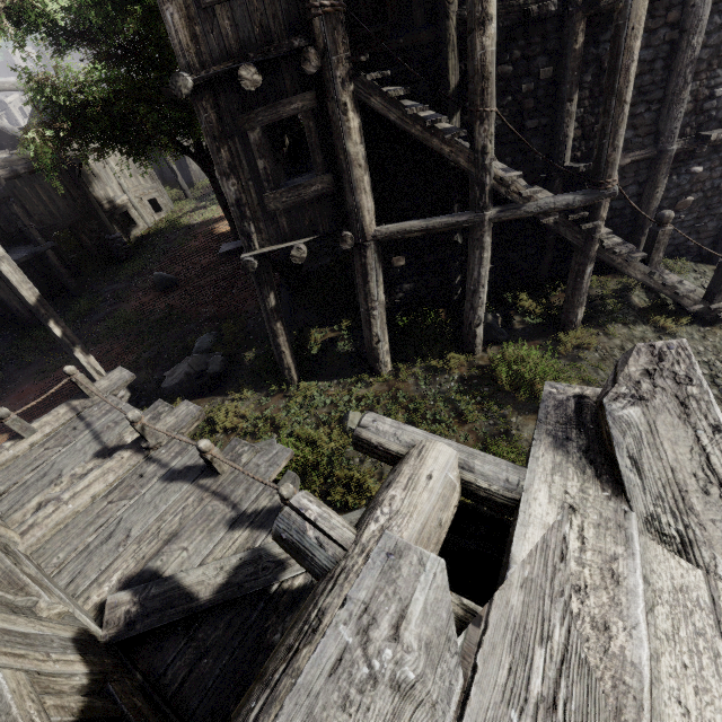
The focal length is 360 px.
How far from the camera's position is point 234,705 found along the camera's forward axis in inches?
135

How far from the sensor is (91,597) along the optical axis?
429 cm

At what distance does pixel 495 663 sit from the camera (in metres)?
1.26

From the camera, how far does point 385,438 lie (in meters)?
2.31

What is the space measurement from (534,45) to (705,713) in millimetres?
9940

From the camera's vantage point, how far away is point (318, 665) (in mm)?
1253

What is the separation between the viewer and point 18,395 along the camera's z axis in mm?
11695

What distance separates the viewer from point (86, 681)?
2.98 meters

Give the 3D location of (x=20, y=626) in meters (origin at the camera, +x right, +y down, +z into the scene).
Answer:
(-2.84, 2.22, 3.02)

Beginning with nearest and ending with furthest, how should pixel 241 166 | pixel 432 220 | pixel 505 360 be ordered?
pixel 241 166
pixel 432 220
pixel 505 360

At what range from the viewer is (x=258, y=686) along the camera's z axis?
4.30 feet

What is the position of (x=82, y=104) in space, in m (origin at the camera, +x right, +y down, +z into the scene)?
(-7.34, -6.78, 9.53)

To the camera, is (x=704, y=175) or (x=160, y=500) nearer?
(x=160, y=500)

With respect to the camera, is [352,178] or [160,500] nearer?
[160,500]

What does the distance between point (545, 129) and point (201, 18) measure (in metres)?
7.12

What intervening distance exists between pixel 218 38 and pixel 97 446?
6845mm

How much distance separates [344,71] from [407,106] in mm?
1238

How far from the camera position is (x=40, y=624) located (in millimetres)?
3244

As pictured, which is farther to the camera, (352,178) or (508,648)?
(352,178)

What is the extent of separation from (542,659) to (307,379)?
8.34m

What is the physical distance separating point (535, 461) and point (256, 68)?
21.4ft

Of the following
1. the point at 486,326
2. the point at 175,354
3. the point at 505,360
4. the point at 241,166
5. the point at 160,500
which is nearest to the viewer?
the point at 160,500

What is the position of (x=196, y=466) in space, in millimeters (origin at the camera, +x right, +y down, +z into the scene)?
(-2536, 1630, 5578)
